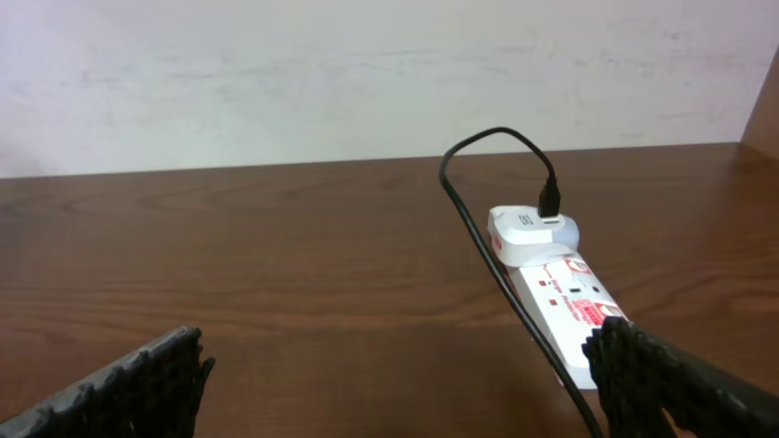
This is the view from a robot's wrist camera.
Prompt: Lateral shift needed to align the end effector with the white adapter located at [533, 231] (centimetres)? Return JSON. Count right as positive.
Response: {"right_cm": 12.2}

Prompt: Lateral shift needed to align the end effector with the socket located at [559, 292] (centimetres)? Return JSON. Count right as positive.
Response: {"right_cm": 13.5}

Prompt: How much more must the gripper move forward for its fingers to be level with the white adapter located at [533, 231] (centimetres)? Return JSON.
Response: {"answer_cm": 22.4}

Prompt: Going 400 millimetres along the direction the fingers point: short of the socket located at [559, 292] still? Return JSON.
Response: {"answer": false}

